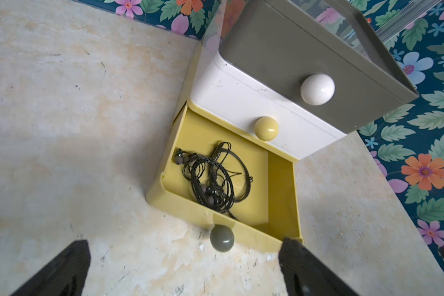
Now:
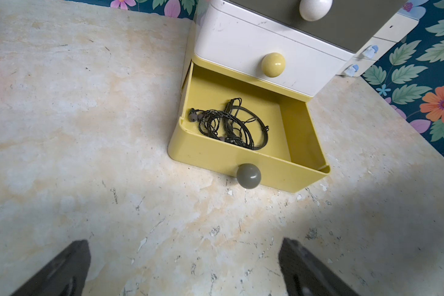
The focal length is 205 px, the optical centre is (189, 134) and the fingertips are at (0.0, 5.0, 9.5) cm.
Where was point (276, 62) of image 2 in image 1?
[269, 128]
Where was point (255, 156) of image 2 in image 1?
[231, 222]
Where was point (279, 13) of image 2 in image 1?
[280, 85]
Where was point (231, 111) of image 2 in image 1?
[218, 155]
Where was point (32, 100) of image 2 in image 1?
[10, 119]
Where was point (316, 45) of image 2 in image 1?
[312, 120]
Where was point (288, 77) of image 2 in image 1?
[279, 140]
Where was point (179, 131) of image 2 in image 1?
[159, 188]
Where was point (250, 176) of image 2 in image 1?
[223, 240]
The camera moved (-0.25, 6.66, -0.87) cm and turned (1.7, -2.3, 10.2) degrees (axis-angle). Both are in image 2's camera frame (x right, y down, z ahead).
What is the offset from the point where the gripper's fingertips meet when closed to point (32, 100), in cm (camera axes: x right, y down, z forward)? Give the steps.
In image 1: (10, 119)
Lens distortion: small
Corrected for the turn = (10, 119) rotated by (-1.7, 2.3, -10.2) degrees = (25, 156)
Parallax in y = 156 - 100 = 56 px
Pixels from centre = 156 - 134 = 22 px
Depth = (focal length * move down - pixels from centre * move ahead) / parallax = (205 * 6.66 - 22 * (-0.87)) / 56 = (1365.3 - (-19.14)) / 56 = 1384.44 / 56 = 24.7 cm
Right of the camera ≈ -18.8 cm
Down from the camera ≈ -3.8 cm
From the fingertips = (right, down, depth) - fingertips = (-18.8, -3.8, 24.7) - (0.0, 5.0, 9.5) = (-18.8, -8.8, 15.2) cm
Between the fingers? no
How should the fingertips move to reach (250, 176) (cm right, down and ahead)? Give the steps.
In image 1: (223, 240)
Lens distortion: small
Corrected for the turn = (223, 240) rotated by (-1.7, 2.3, -10.2) degrees = (251, 240)
Parallax in y = 240 - 176 = 64 px
Pixels from centre = 240 - 134 = 106 px
Depth = (focal length * move down - pixels from centre * move ahead) / parallax = (205 * 6.66 - 106 * (-0.87)) / 64 = (1365.3 - (-92.22)) / 64 = 1457.52 / 64 = 22.8 cm
Right of the camera ≈ 6.9 cm
Down from the camera ≈ 4.4 cm
From the fingertips = (right, down, depth) - fingertips = (6.9, 4.4, 22.8) - (0.0, 5.0, 9.5) = (6.9, -0.6, 13.3) cm
Between the fingers? no
